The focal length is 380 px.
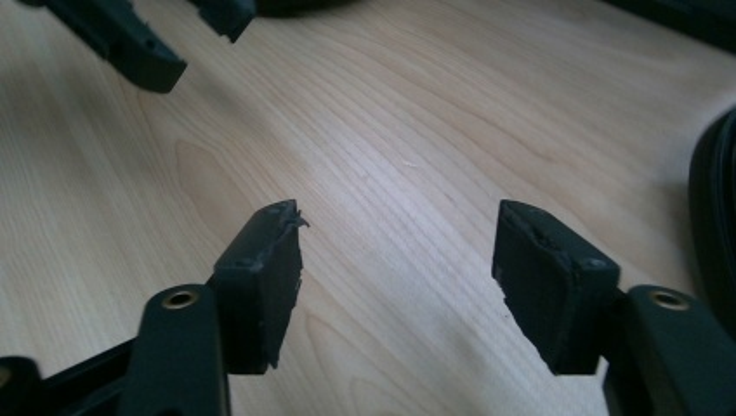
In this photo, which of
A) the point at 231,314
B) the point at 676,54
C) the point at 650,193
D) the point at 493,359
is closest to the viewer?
the point at 231,314

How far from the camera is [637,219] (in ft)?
0.512

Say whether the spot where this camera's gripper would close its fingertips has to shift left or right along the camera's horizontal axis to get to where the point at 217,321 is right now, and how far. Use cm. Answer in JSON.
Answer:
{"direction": "left", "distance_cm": 3.4}

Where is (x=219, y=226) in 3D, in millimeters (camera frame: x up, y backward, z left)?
(-9, -184, 72)

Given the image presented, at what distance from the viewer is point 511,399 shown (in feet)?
0.433

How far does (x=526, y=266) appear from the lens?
0.084 meters

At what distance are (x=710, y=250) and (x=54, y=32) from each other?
423 millimetres

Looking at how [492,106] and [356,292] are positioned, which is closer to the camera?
[356,292]

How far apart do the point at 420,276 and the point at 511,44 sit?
0.482 ft

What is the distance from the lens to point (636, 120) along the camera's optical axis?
0.178 meters

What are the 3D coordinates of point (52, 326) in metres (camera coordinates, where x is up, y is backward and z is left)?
(-0.055, -0.171, 0.144)

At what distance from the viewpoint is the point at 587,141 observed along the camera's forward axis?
17.7 cm

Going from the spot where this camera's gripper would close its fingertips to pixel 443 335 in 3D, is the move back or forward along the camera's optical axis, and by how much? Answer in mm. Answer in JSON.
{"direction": "forward", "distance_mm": 33}

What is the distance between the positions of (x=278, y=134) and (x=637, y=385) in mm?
186

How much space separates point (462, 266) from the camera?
157 mm

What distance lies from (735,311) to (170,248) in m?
0.224

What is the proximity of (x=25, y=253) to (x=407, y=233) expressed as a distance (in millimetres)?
196

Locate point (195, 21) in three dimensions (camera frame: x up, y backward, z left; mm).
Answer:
(134, -270, 124)

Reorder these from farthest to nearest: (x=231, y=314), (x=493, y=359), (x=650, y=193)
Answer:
1. (x=650, y=193)
2. (x=493, y=359)
3. (x=231, y=314)

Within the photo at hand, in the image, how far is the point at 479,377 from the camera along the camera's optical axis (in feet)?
0.449

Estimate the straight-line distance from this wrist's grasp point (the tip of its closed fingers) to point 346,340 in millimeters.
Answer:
62

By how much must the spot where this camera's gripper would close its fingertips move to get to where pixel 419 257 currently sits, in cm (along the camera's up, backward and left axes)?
(-1.5, -4.9, -1.3)

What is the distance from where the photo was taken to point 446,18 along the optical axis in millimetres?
232

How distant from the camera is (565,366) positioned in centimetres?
7.4

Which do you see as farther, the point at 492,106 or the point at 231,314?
the point at 492,106

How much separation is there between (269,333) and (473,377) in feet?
0.305

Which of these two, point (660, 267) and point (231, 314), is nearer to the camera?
point (231, 314)
